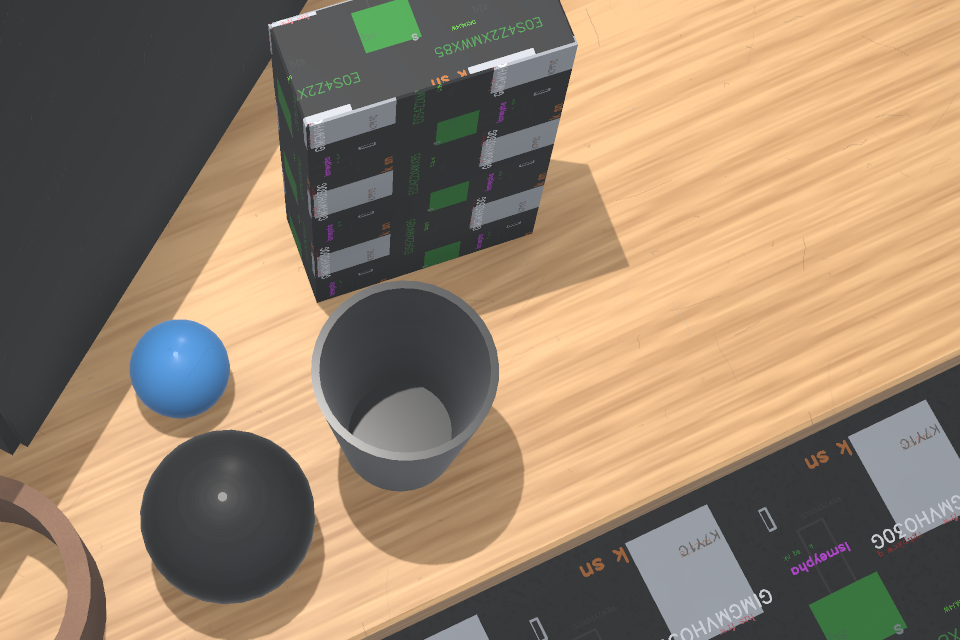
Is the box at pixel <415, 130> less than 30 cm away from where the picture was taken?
No
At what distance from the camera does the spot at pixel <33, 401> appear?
Around 75.8 cm.
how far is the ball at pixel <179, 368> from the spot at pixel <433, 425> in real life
~10.7 cm
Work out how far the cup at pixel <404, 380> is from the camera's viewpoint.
Maybe 79.3 cm.
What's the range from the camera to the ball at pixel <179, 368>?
Looks like 75.4 cm.
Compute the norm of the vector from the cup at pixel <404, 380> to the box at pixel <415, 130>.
Estimated: 15.2 cm.
